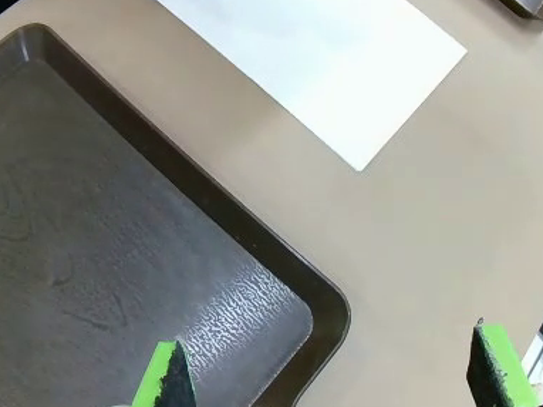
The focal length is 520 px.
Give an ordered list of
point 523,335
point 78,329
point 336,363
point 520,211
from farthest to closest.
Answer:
point 520,211 > point 523,335 > point 336,363 > point 78,329

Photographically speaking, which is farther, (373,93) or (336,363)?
(373,93)

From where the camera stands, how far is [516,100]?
0.521m

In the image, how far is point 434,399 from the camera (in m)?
0.397

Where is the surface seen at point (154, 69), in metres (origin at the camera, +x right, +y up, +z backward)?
(-0.109, 0.123, -0.456)

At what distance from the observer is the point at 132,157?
419 millimetres

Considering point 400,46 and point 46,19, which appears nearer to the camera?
point 46,19

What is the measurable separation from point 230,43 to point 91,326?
0.288 m

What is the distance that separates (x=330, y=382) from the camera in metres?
0.390

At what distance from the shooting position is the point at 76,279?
0.378 m

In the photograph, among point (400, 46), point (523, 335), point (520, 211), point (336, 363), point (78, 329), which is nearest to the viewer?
point (78, 329)

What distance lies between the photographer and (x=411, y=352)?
40.8 centimetres

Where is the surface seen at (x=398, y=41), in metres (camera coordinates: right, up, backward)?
(0.135, 0.172, -0.517)

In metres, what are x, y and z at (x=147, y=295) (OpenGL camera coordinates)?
(-0.096, -0.071, -0.384)

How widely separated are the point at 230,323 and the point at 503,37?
0.455m

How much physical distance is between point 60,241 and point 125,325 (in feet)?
0.278

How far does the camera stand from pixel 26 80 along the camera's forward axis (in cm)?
42.5

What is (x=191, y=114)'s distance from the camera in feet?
1.465

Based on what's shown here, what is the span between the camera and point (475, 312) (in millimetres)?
428

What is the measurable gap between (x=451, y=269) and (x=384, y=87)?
189 mm

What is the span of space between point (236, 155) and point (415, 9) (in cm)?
28.1

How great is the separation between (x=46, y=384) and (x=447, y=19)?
0.547 metres

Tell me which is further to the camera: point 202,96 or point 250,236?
point 202,96
